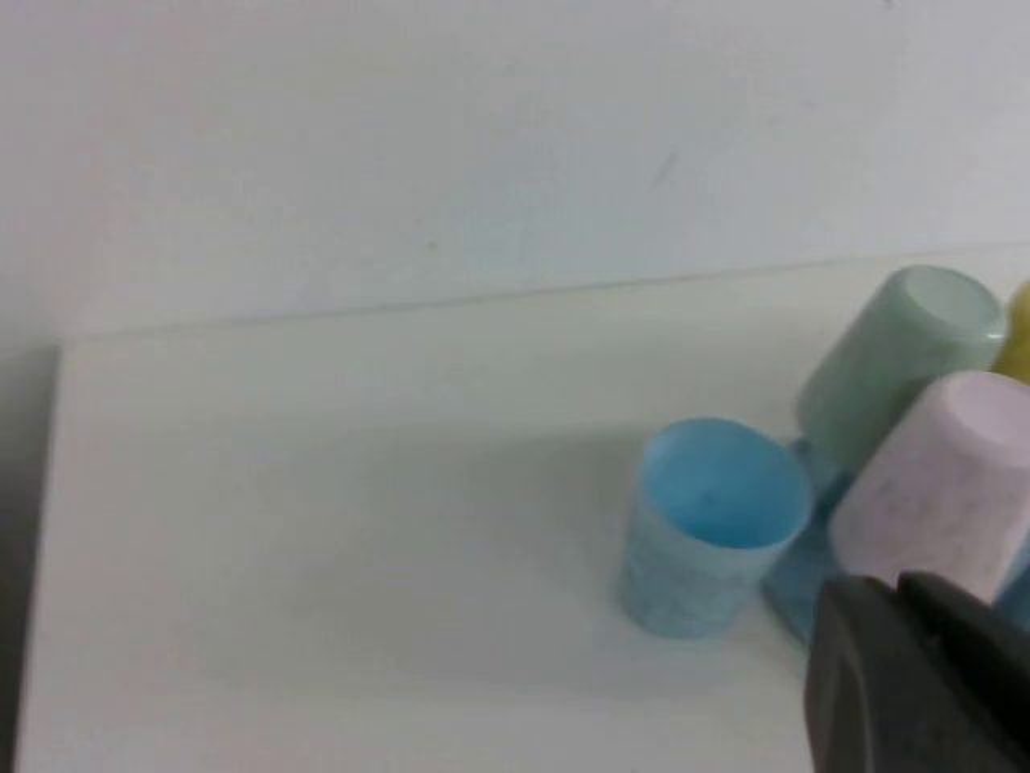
Determine the physical width of the light blue cup. Report lengths in centimeters. Reply in plain English.
Answer:
Just about 6.9cm.
How long would the light blue cup be if I held it up to a ruler? Report lengths in centimeters. Reply in plain English.
Answer:
Approximately 10.4cm.
